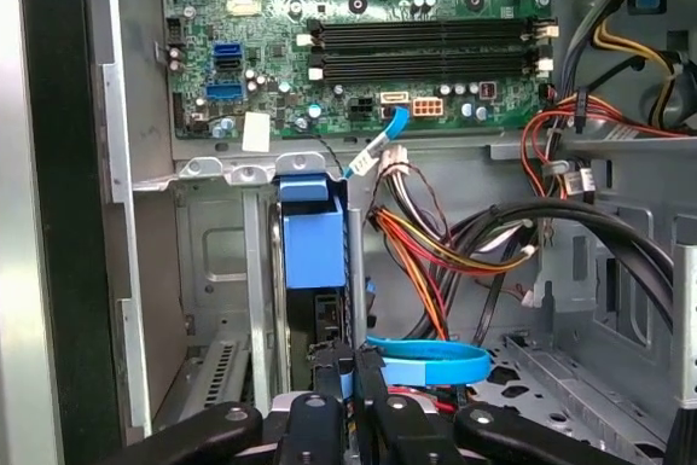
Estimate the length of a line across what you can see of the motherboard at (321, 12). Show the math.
Physical size ≈ 24.8 cm
Opposite edges: (165, 15), (549, 8)
Size in pixels = √((549 − 165)² + (15 − 8)²) = 384 px
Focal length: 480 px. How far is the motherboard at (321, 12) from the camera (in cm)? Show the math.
Distance from the camera = focal length × physical size / size in pixels = 480 × 24.8 / 384 = 31.0 cm
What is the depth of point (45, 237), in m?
0.15
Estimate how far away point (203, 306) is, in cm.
32.9
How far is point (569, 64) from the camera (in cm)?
30.5
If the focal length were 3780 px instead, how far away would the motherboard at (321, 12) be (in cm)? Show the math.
Distance from the camera = focal length × physical size / size in pixels = 3780 × 24.8 / 384 = 244.1 cm
